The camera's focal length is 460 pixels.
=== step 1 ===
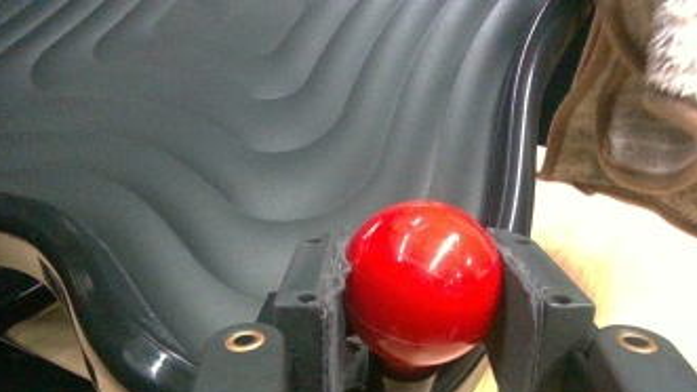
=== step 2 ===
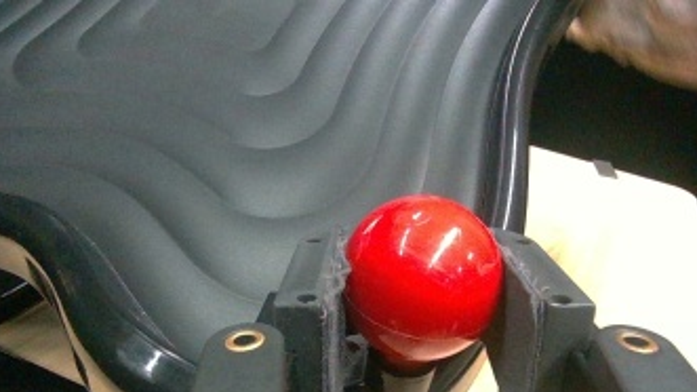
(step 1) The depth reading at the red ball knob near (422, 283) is three inches.
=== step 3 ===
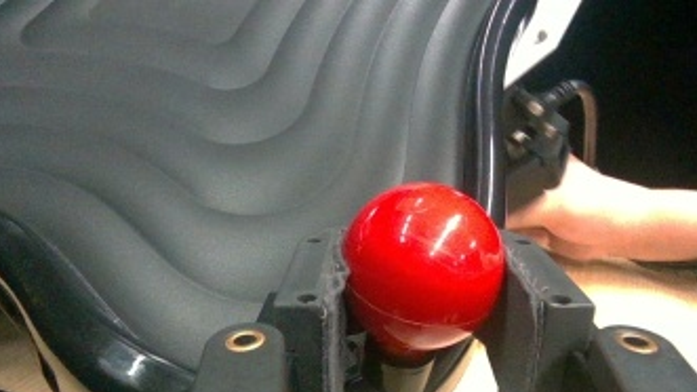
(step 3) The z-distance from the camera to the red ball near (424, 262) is three inches.
